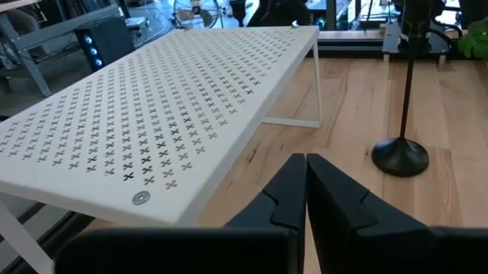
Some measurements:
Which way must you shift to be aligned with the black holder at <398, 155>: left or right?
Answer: right
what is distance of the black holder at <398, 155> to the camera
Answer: about 15.1 inches
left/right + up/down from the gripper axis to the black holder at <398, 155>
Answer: right 5.6 inches and down 4.8 inches
